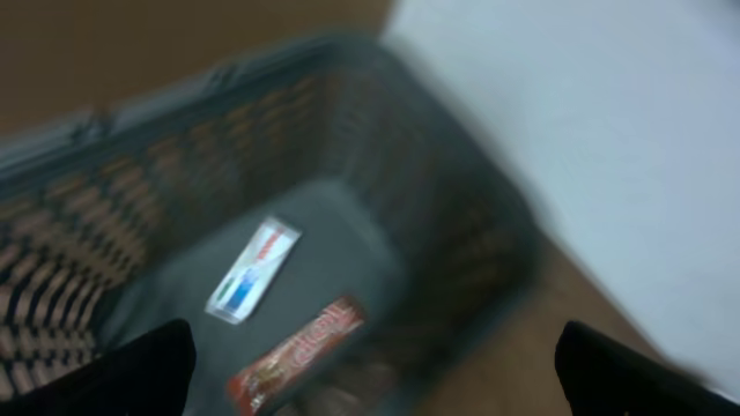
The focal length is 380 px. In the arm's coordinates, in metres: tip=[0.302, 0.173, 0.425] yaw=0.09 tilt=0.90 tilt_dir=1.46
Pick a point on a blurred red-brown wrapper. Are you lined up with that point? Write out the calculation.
Blurred red-brown wrapper: at (298, 346)
Going straight down, the gripper lands at: (289, 368)
Error right in the picture ≈ 0.008 m
Error up in the picture ≈ 0.025 m
Picture right, in the arm's axes = (cos(yaw), sin(yaw)) = (cos(0.09), sin(0.09)) = (0.996, 0.090)
Picture up, in the arm's axes = (-sin(yaw), cos(yaw)) = (-0.090, 0.996)
Move = error right × picture right + error up × picture up = 0.008 × (0.996, 0.090) + 0.025 × (-0.090, 0.996) = (0.006, 0.026) m
Goal = tip + move = (0.302, 0.173) + (0.006, 0.026) = (0.308, 0.199) m
Length of the move = √(0.006² + 0.026²) = 0.027 m
Lined up (within 0.02 m)? 0.027 ≥ 0.02, so no
